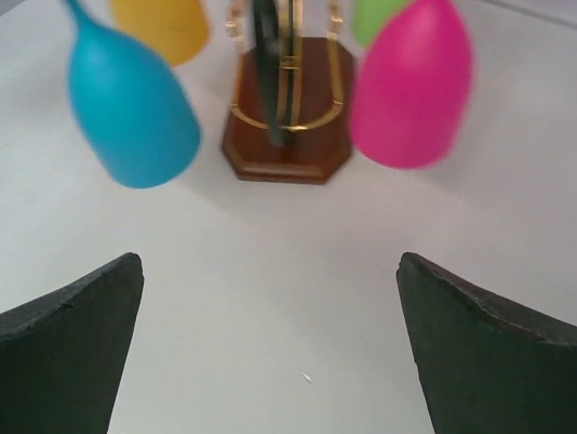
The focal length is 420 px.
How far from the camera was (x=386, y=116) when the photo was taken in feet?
0.993

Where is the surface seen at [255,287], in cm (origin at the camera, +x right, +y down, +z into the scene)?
(-3.0, 6.2, 37.6)

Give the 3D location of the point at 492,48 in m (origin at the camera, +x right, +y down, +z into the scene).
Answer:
(0.249, -0.206, 0.517)

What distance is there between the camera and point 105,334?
113 mm

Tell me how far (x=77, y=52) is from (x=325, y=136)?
0.252m

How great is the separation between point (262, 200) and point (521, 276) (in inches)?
9.59

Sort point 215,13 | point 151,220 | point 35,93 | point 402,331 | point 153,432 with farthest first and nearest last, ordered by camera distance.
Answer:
point 215,13 → point 35,93 → point 151,220 → point 402,331 → point 153,432

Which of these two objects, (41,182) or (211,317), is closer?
(211,317)

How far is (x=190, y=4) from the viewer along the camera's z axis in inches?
13.22

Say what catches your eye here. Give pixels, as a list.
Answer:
- blue glass (131, 116)

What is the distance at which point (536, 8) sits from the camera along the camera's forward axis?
1.828ft

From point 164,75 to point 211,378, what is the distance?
0.233 meters

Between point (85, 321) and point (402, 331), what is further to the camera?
point (402, 331)

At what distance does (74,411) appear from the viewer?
95mm

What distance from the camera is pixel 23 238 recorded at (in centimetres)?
41.2

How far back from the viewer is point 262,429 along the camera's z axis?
318 millimetres

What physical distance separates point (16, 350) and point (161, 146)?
235mm

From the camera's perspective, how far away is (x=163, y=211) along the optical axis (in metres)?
0.421
